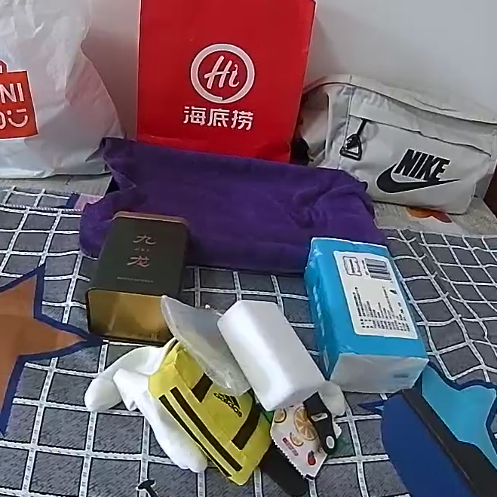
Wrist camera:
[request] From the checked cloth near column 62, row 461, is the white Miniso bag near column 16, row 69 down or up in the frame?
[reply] Up
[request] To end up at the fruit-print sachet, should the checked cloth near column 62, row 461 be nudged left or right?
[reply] Right
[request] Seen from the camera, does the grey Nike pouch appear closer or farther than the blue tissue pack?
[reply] Farther
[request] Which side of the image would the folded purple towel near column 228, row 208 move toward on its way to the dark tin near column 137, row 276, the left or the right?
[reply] Left
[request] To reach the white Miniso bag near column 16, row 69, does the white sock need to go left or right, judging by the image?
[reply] Left
